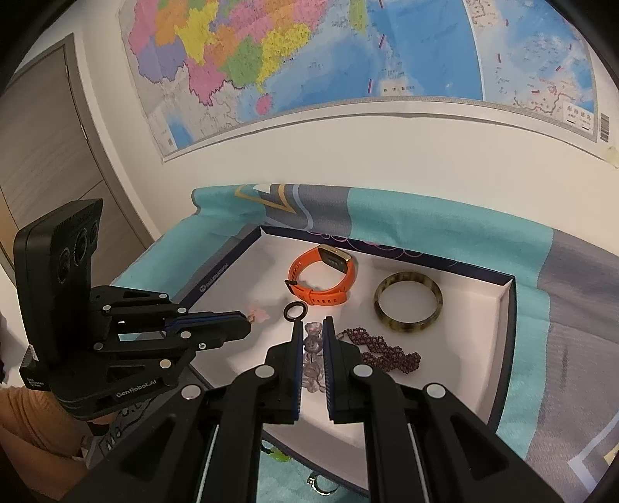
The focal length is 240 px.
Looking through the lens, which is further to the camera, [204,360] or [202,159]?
[202,159]

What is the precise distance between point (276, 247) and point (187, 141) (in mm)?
384

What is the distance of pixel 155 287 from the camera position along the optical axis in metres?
0.327

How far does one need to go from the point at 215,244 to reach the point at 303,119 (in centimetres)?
23.3

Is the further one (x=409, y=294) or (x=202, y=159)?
(x=202, y=159)

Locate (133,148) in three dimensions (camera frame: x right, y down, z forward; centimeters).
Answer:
(-72.5, -48.8, 68.1)

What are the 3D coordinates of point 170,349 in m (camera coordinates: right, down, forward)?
(-0.082, 0.048, 0.117)

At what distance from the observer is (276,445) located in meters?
0.116

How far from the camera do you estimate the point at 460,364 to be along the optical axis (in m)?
0.142

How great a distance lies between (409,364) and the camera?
0.153 meters

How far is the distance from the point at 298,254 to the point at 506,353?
0.780 feet

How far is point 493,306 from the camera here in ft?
0.536

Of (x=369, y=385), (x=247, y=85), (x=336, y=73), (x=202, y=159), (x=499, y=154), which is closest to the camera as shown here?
(x=369, y=385)

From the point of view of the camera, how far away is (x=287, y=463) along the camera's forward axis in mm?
126

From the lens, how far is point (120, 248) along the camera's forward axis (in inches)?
40.48

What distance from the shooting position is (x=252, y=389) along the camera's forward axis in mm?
69

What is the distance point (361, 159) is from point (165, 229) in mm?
1163
